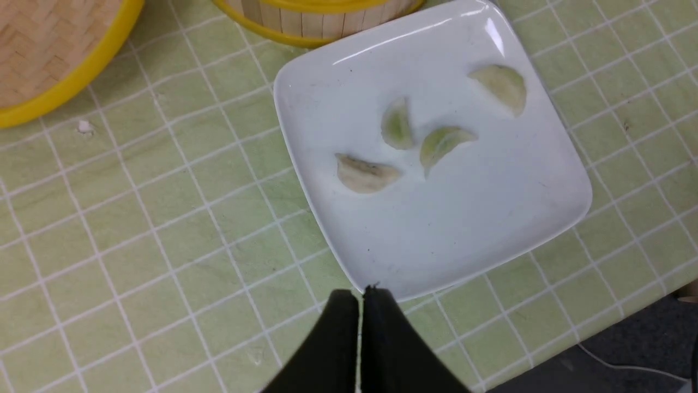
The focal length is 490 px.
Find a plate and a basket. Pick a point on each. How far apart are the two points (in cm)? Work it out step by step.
Plate: pixel (417, 235), depth ≈ 42.8 cm
Basket: pixel (306, 23), depth ≈ 42.0 cm
Gap across the image ≈ 20.5 cm
Depth gap = 42.8 - 42.0 = 0.8 cm
Total distance = √(gap across the image² + depth gap²) = √(20.5² + 0.8²) = 20.5 cm
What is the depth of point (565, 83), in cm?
47.5
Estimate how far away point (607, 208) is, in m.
0.454
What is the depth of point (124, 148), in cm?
42.6
